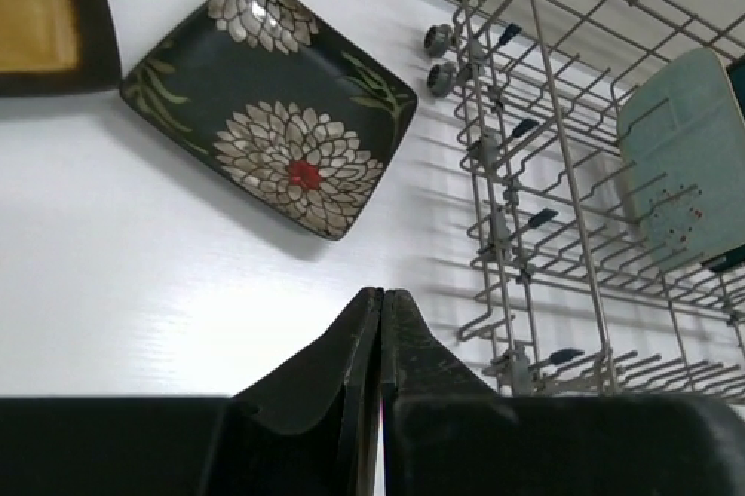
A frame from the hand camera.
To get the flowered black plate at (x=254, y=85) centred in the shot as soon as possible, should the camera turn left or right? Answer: left
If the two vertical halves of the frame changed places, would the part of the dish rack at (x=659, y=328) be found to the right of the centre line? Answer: no
